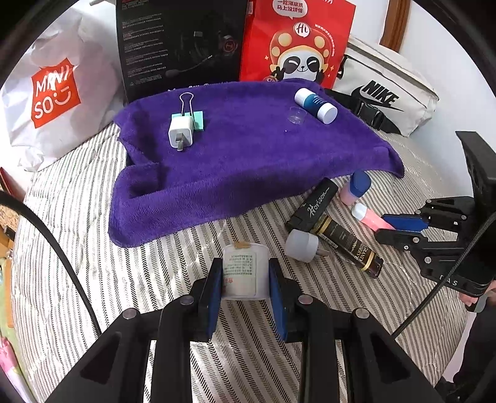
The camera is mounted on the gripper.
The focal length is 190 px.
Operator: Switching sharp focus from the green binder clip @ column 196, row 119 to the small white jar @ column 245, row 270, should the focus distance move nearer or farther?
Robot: Nearer.
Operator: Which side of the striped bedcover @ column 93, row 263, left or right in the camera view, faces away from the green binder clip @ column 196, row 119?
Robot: Left.
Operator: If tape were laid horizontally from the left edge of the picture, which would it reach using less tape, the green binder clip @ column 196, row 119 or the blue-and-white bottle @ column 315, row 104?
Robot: The green binder clip.
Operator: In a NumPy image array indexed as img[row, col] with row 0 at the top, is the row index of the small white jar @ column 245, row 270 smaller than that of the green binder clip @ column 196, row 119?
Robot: No.
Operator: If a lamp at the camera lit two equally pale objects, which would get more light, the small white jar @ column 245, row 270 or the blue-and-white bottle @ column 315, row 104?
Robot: The small white jar.
